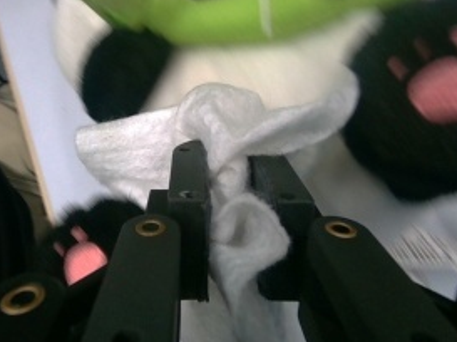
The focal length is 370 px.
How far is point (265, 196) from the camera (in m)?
0.086
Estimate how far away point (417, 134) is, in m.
0.088
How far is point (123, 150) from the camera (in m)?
0.124
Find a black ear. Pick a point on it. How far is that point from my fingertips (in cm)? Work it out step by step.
Where the fingertips would meet: pixel (216, 164), depth ≈ 11.2 cm
Black ear: pixel (129, 56), depth ≈ 12.7 cm
Forward = object depth - fingertip depth = 12.7 - 11.2 = 1.5 cm
Right of the fingertips ≈ -2.9 cm
Down from the fingertips ≈ -3.7 cm
Straight-line distance = √(forward² + right² + down²) = √(1.5² + (-2.9)² + (-3.7)²) = 4.9 cm
